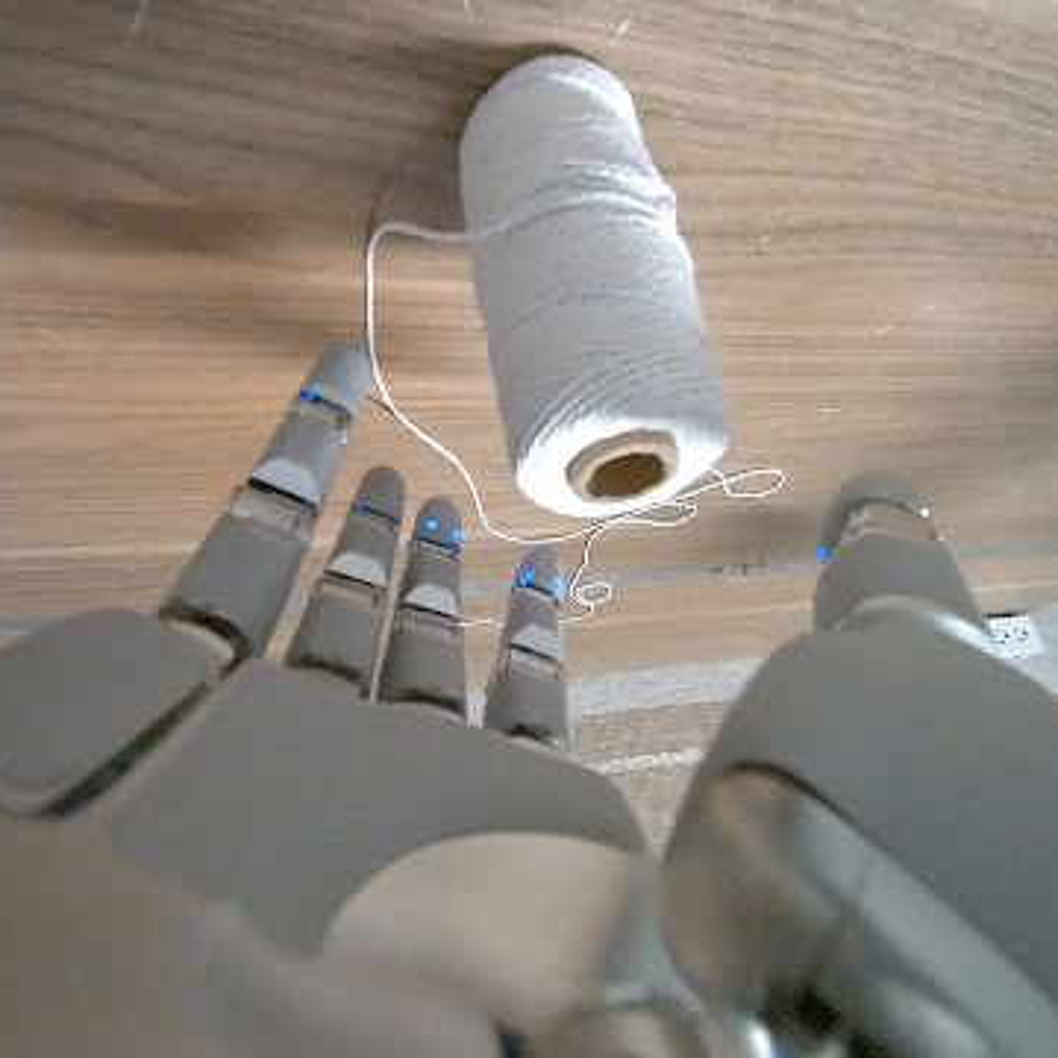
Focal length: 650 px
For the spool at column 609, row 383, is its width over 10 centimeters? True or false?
false
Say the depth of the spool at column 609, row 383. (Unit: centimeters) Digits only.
13.8
